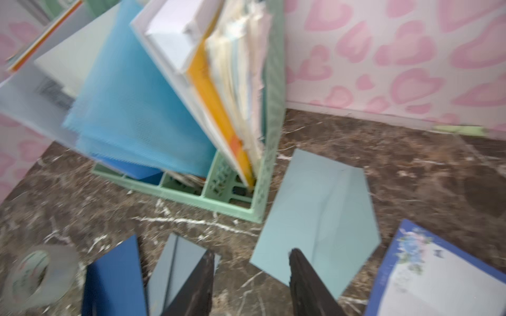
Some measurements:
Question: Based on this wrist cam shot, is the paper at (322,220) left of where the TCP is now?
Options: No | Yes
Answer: No

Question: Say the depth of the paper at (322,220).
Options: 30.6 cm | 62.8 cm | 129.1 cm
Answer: 30.6 cm

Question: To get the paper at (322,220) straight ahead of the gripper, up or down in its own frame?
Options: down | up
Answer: down

